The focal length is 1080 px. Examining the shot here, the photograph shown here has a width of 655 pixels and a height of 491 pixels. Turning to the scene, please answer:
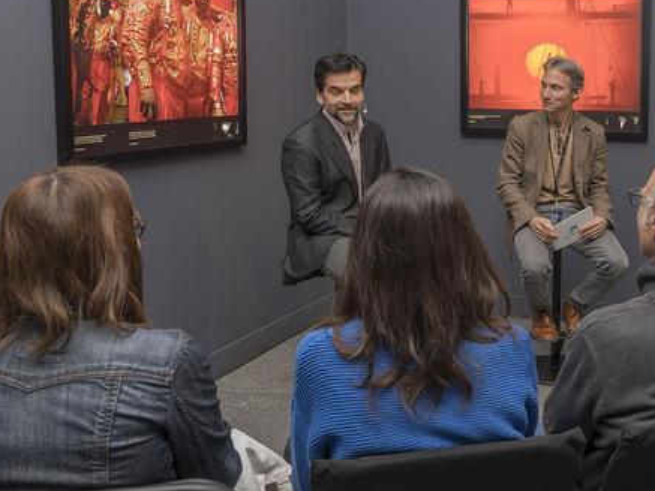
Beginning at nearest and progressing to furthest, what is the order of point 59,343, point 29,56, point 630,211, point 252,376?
1. point 59,343
2. point 29,56
3. point 252,376
4. point 630,211

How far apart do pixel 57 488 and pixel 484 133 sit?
206 inches

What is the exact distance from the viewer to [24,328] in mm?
2084

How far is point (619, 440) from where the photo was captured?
2.12 meters

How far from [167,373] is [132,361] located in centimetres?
7

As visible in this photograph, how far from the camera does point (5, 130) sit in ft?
13.5

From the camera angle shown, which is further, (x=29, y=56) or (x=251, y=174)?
(x=251, y=174)

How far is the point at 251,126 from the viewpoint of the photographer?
19.5ft

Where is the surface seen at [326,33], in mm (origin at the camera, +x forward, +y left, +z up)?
(6871, 1, 1292)

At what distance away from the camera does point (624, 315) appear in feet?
7.88

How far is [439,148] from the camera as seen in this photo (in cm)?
701

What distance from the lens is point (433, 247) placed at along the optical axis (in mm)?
2178

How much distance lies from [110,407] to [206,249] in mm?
3511

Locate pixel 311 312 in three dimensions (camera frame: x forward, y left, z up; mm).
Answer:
(6656, 98, -417)

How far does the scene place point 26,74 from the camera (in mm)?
4206

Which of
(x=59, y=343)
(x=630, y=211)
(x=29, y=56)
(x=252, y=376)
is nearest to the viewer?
(x=59, y=343)

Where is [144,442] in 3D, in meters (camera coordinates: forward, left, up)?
(2.02, 0.34, -0.37)

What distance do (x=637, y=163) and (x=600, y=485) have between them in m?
4.64

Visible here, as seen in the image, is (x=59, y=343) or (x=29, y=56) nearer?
(x=59, y=343)

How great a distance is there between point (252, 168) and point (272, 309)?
32.3 inches

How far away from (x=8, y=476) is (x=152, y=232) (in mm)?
3059

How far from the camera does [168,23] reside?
5.07m
